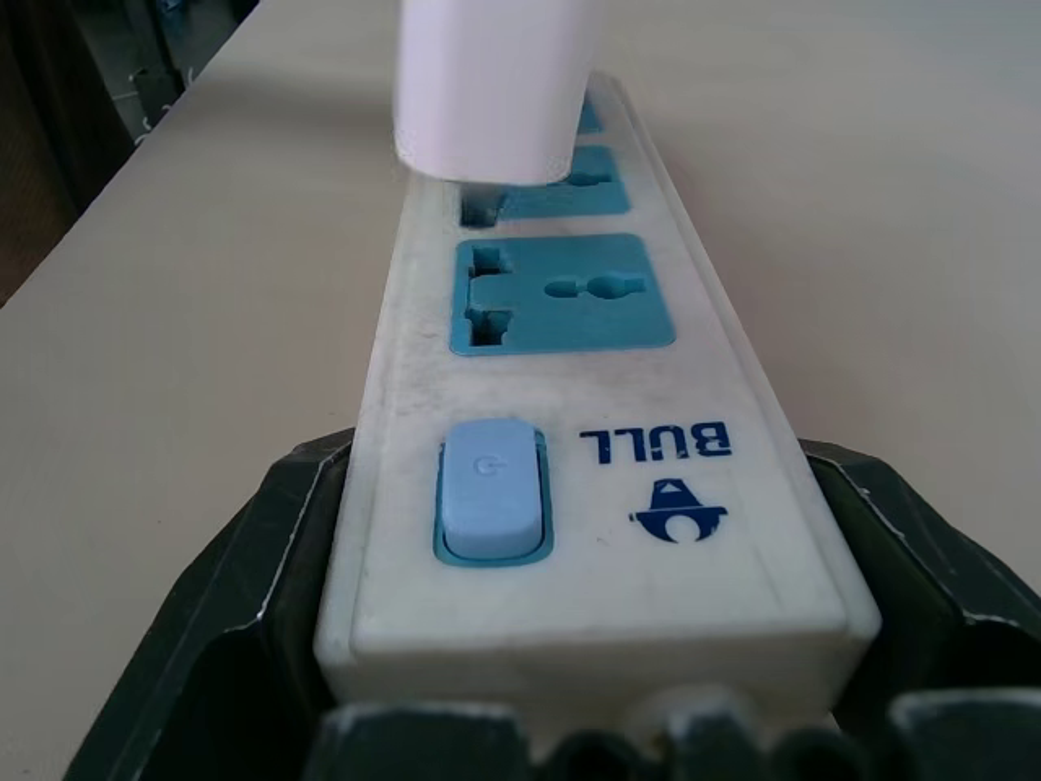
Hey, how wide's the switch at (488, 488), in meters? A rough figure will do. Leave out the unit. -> 0.01
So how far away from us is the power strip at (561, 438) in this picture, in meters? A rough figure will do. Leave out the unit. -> 0.08
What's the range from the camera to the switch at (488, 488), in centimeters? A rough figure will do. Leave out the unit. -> 7
